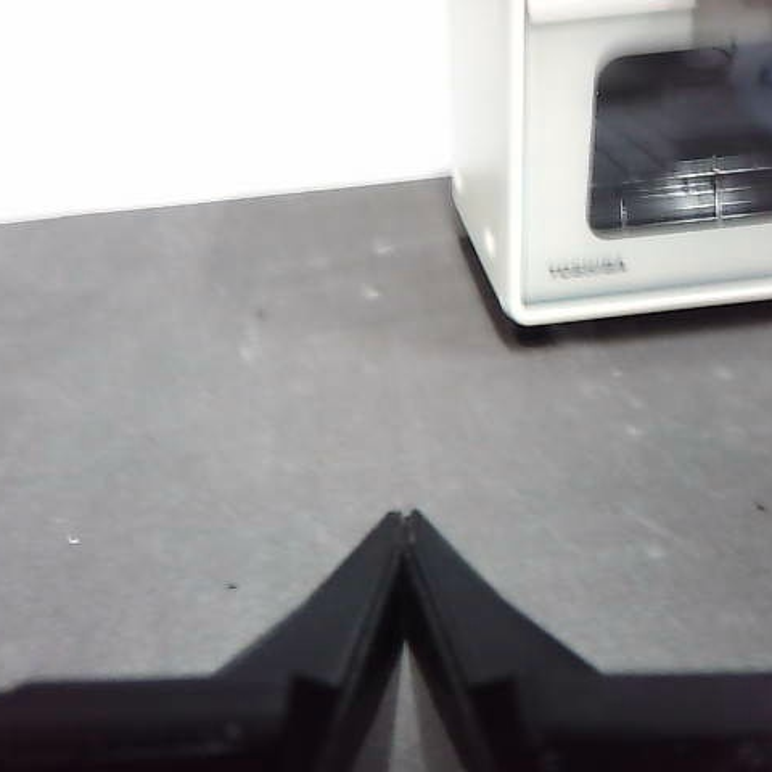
> What's the move from fingertips to the toaster oven located at x=520, y=161, per gripper axis?
right by 5.7cm, up by 5.0cm, forward by 25.8cm
